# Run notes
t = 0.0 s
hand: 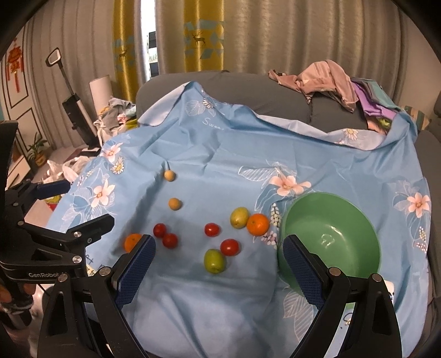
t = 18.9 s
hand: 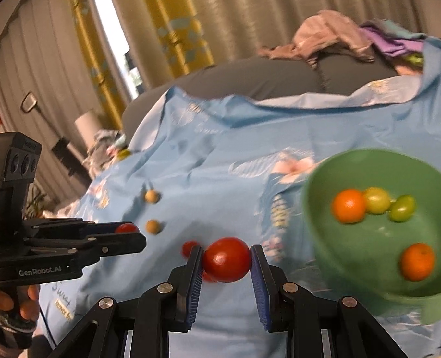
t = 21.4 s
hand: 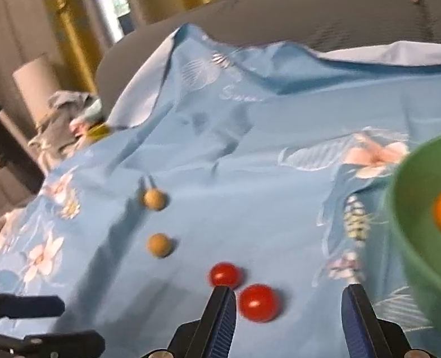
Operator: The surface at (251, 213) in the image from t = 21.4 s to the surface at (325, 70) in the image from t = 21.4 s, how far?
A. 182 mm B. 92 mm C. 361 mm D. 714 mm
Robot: C.
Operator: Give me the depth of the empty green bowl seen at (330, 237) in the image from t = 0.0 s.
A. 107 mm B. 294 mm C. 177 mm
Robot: B.
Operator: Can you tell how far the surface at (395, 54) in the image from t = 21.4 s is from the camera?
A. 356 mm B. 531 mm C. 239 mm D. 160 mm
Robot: B.
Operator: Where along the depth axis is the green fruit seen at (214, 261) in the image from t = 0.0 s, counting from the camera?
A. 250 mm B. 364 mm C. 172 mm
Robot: A.
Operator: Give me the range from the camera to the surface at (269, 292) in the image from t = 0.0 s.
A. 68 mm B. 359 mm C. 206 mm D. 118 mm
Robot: C.
